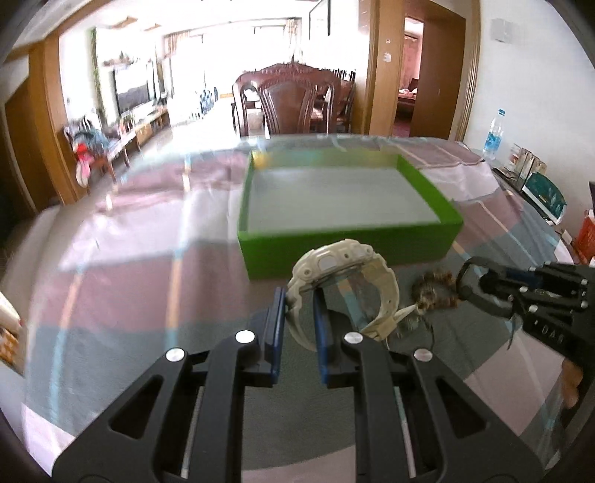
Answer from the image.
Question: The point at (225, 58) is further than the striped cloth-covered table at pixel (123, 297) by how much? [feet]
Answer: Around 11.8 ft

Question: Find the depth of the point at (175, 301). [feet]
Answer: Around 0.8 ft

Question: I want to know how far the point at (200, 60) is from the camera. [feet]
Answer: Around 12.2 ft

